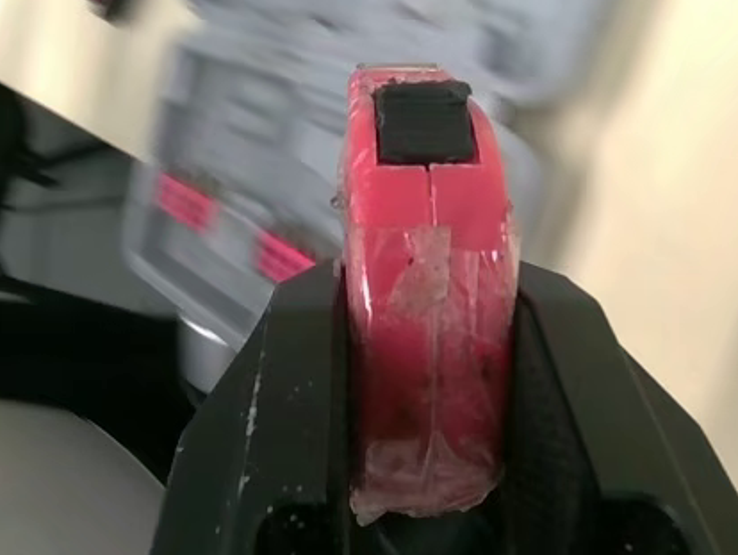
Tell me the distance from the viewpoint to pixel (516, 405). I need it in m. Answer: 0.077 meters
From the camera, how far is pixel (672, 40) in m? Answer: 0.181 meters
I'd like the distance from the camera to pixel (375, 411). I need it in m. Answer: 0.076 meters
Which is farther out, pixel (576, 405) or pixel (193, 141)? Answer: pixel (193, 141)
